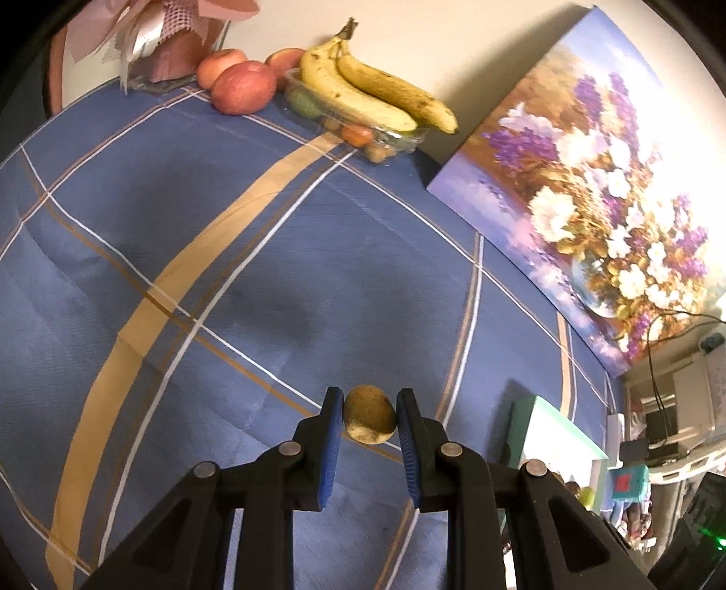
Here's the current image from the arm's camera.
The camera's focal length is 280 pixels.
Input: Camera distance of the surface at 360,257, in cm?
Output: It's roughly 23.9 cm from the lens.
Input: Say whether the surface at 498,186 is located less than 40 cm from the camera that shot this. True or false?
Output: true
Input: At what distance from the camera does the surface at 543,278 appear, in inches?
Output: The surface at 543,278 sits about 14.2 in away.
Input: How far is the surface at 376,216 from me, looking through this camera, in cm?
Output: 27.1 cm.
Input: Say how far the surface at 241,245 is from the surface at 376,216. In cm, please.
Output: Looks like 13.5 cm.
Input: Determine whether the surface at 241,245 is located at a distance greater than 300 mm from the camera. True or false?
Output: false
